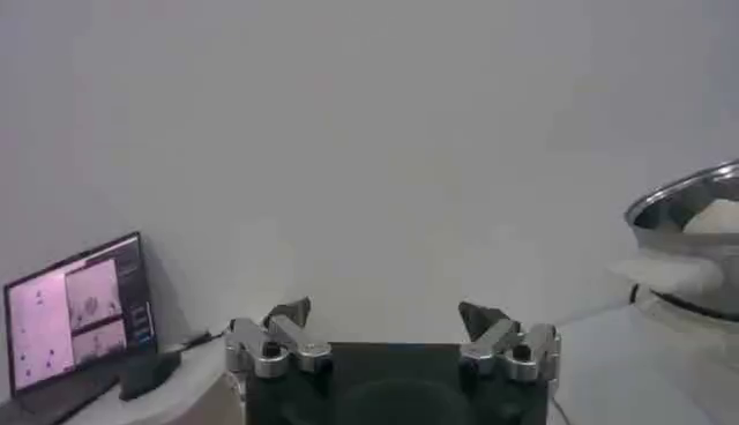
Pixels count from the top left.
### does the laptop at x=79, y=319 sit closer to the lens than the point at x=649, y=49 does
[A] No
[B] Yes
[A] No

